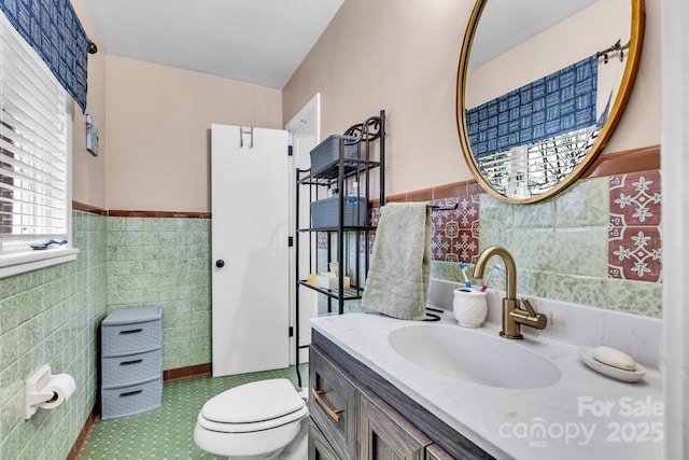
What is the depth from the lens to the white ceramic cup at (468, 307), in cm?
100.6
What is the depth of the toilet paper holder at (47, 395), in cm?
118.6
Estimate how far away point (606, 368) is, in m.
0.645
